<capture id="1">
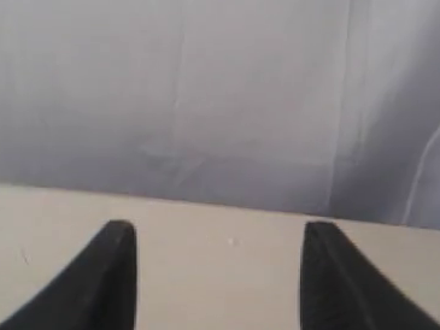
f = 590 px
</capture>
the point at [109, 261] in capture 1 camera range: 98 mm
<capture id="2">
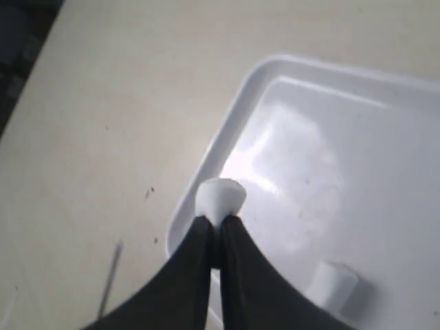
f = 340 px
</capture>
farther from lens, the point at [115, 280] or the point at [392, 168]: the point at [115, 280]
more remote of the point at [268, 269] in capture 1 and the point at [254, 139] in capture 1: the point at [254, 139] in capture 1
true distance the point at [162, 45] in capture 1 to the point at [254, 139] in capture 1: 171 mm
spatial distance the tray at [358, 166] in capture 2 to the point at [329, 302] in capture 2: 77 mm
